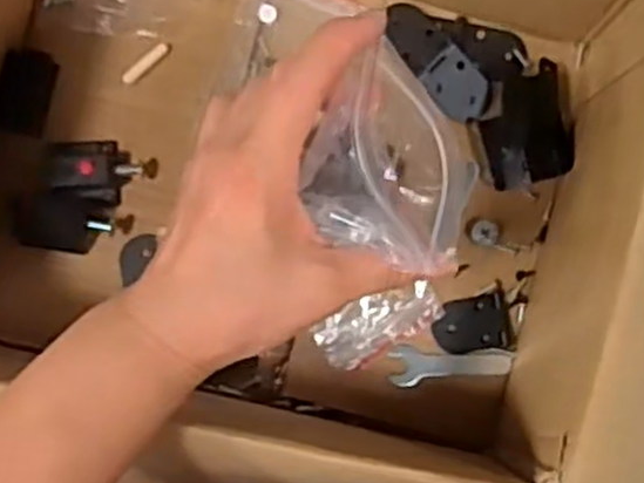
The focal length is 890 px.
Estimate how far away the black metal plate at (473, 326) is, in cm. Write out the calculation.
Edges: (431, 324), (514, 324)
True size ≈ 4.5 cm
Size in the image = 514 - 431 = 83 px
Distance = focal length × true size / size in the image = 890 × 4.5 / 83 = 48.3 cm
